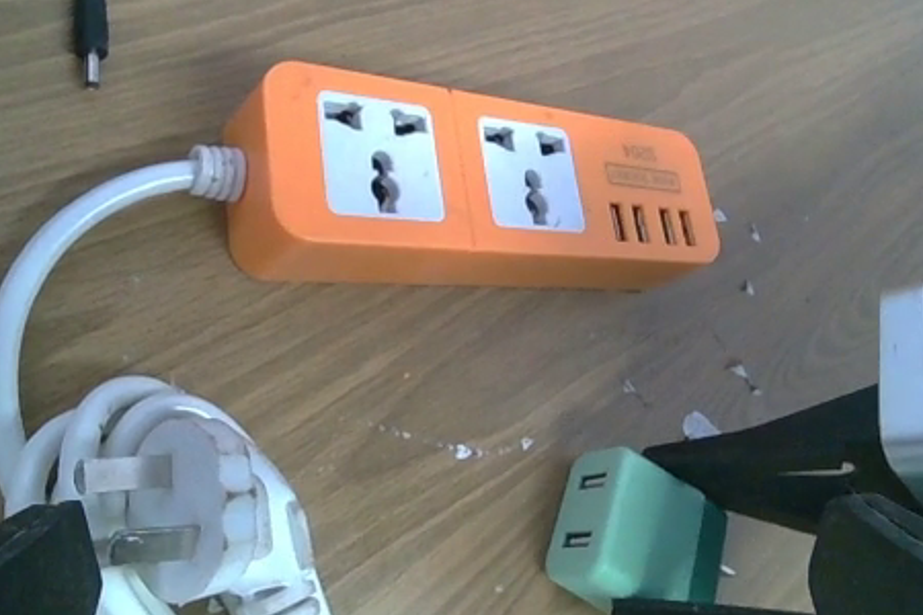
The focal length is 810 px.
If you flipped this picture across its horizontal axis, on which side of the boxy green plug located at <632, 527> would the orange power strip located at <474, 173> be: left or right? left
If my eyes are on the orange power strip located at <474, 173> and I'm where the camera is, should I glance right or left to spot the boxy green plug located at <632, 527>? right
